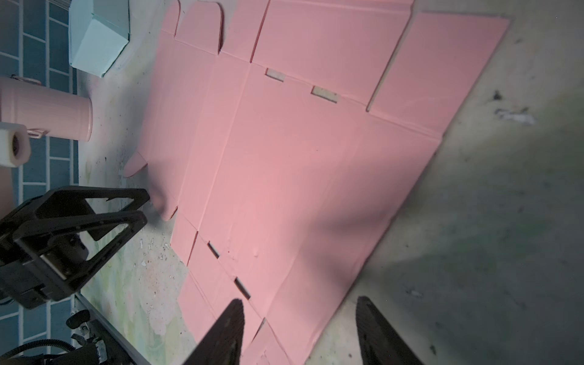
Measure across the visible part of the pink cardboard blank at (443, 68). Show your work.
Actual size ~ 3.5 cm
Edges: (400, 47), (474, 83)
Size in pixels = sqrt((474 - 400)**2 + (83 - 47)**2) = 82 px
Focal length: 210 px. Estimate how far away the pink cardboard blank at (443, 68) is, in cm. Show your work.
Distance = focal length * actual size / size in pixels = 210 * 3.5 / 82 = 9.0 cm
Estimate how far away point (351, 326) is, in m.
0.115
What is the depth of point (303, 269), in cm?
13.2
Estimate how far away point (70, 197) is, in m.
0.227
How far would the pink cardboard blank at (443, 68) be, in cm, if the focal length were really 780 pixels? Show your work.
Distance = focal length * actual size / size in pixels = 780 * 3.5 / 82 = 33.3 cm
